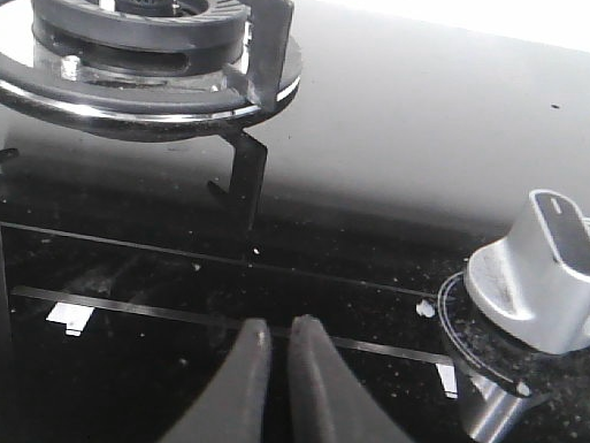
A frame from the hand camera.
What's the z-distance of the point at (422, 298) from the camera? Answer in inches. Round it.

Approximately 7 inches.

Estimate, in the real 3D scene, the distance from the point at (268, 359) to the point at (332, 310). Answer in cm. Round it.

I get 8 centimeters.

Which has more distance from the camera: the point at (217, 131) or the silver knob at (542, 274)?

The point at (217, 131) is further away.

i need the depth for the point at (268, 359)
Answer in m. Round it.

It's about 0.10 meters away.

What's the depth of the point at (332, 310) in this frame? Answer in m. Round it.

It's roughly 0.18 meters from the lens.

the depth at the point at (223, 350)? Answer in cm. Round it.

16 centimeters.

